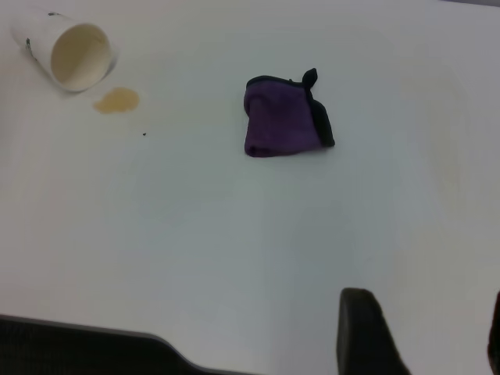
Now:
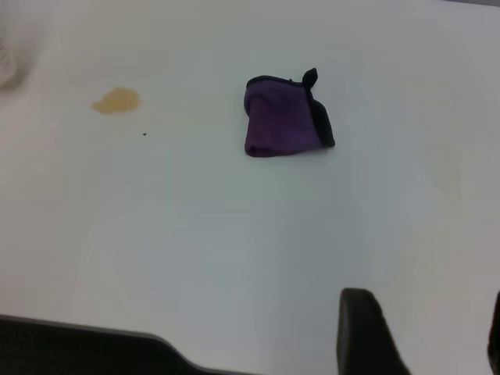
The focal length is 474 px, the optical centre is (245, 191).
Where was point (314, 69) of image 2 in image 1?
[314, 70]
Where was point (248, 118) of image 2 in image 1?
[247, 118]
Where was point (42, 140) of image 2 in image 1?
[42, 140]
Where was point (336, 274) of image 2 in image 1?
[336, 274]
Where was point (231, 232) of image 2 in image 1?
[231, 232]
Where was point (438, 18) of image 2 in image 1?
[438, 18]
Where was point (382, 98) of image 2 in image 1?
[382, 98]
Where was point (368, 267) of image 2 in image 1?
[368, 267]
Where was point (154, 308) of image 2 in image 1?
[153, 308]
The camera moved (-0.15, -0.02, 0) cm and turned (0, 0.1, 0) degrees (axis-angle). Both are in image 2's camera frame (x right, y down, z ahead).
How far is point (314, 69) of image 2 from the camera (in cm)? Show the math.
In image 1: (314, 70)
Lens distortion: small
Without the rotation = (314, 70) rotated by (0, -0.1, 0) degrees = (313, 70)
Shift in x = 313 − 314 = -1 px, too small to triangulate
Depth by eye ≈ 66.5 cm
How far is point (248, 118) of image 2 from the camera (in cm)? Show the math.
In image 1: (247, 118)
Lens distortion: small
Without the rotation = (247, 118) rotated by (0, -0.1, 0) degrees = (246, 118)
Shift in x = 246 − 248 = -2 px, too small to triangulate
Depth by eye ≈ 61.8 cm
